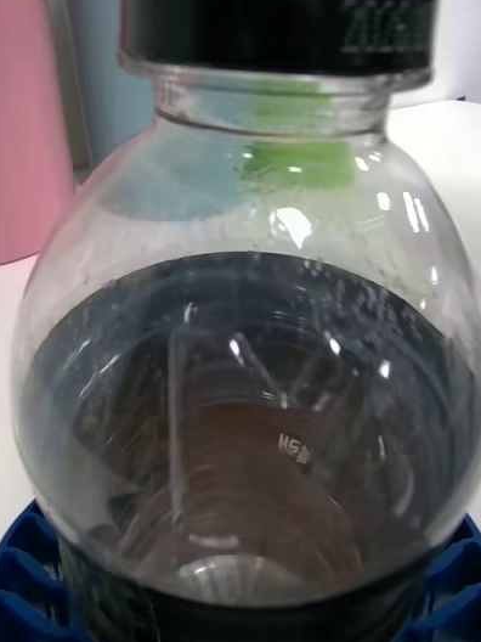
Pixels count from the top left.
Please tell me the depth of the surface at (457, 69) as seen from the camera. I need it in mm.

825 mm

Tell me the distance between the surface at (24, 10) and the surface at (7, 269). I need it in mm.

167 mm

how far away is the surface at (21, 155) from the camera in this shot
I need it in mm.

317 mm

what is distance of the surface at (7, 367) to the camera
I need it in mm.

253 mm

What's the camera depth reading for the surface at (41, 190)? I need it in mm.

341 mm

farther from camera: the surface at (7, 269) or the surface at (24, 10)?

The surface at (7, 269)

